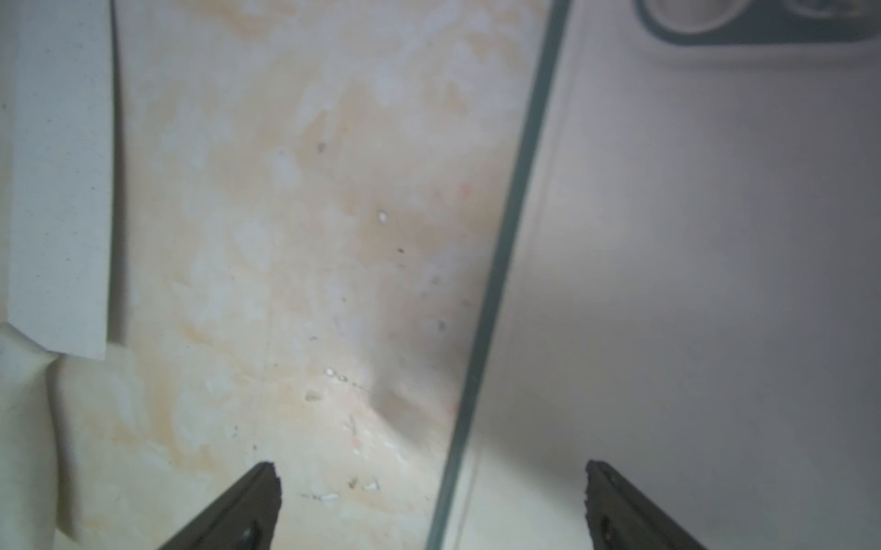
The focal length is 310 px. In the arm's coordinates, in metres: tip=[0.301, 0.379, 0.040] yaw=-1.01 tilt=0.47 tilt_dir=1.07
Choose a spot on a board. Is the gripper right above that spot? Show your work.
Board: at (692, 285)
Where the gripper would land: (451, 426)
Error right in the image ~ 0.074 m
Error up in the image ~ 0.050 m
Image right, in the arm's axes = (cos(yaw), sin(yaw)) = (cos(-1.01), sin(-1.01)) = (0.532, -0.847)
Image up, in the arm's axes = (-sin(yaw), cos(yaw)) = (0.847, 0.532)
Move = error right * image right + error up * image up = 0.074 * (0.532, -0.847) + 0.050 * (0.847, 0.532) = (0.082, -0.036) m
New position = tip + move = (0.301, 0.379) + (0.082, -0.036) = (0.383, 0.343) m
Length of the move = sqrt(0.082**2 + (-0.036)**2) = 0.090 m
Lined up (within 0.02 m)? 0.090 >= 0.02, so no
